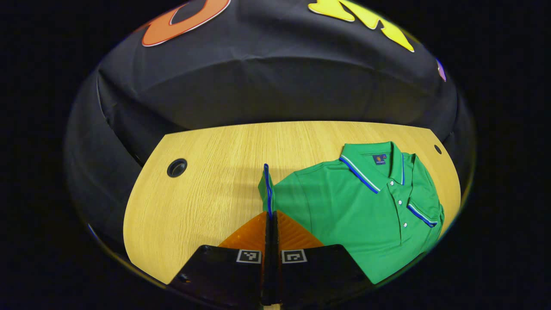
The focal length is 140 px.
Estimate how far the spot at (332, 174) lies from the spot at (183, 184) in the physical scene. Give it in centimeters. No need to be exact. approx. 26 centimeters
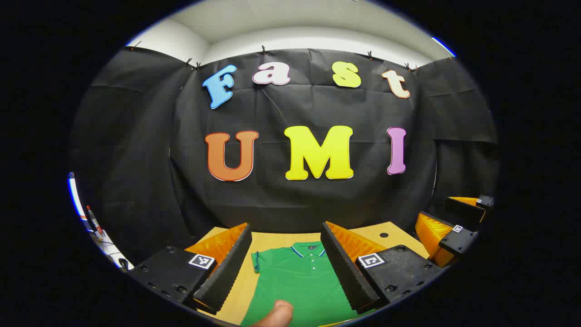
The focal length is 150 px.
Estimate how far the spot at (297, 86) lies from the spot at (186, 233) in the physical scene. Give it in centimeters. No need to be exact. approx. 120 centimeters
